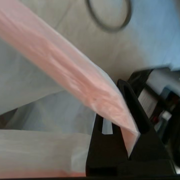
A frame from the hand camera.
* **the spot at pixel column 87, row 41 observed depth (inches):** 26.8
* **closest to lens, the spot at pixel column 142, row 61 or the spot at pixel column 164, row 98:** spot at pixel column 164, row 98
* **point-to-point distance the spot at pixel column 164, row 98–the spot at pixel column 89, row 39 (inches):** 15.0
